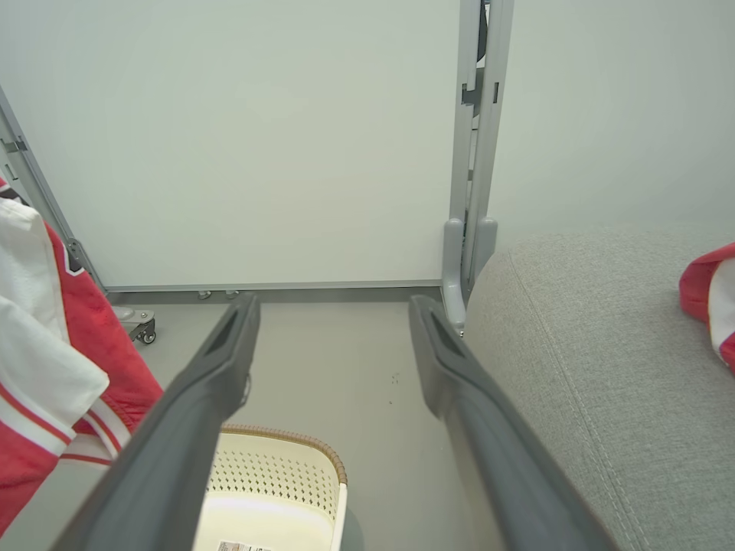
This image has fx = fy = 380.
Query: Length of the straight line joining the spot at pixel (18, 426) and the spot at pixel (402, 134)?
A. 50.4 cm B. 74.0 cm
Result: B
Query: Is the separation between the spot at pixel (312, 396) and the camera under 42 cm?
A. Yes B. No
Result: B
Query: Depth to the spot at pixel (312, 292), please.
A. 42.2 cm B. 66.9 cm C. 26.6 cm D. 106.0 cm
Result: D
